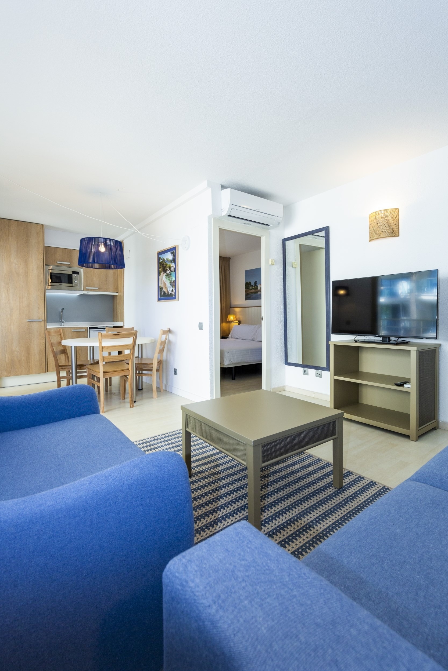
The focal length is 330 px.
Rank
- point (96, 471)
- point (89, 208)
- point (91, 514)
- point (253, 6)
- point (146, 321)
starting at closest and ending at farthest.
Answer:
point (91, 514), point (96, 471), point (253, 6), point (89, 208), point (146, 321)

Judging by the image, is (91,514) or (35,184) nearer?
(91,514)

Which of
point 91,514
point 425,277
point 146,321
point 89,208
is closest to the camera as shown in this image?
point 91,514

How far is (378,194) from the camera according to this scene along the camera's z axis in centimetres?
336

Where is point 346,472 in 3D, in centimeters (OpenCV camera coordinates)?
(81, 91, 216)

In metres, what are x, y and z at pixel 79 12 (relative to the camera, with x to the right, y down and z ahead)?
(-0.72, -1.60, 1.61)

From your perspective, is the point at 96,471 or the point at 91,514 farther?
the point at 96,471

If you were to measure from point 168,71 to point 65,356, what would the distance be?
403cm

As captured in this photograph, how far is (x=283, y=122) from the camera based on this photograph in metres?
2.49

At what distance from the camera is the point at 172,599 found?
0.55 m

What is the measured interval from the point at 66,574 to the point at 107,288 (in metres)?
5.84

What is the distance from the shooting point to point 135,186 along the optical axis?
3684 millimetres

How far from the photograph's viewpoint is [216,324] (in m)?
3.80

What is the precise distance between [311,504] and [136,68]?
2.74 m

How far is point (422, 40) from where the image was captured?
1781 mm

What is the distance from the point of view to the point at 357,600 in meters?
0.70

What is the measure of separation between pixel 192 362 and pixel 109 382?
1.52 m

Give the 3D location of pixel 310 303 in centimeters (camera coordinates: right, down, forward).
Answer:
(114, -42, 429)

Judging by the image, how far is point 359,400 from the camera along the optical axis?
141 inches

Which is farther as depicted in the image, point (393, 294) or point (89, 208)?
point (89, 208)

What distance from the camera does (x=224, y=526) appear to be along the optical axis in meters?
1.58

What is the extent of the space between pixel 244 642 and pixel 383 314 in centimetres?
310

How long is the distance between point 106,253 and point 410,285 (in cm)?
327
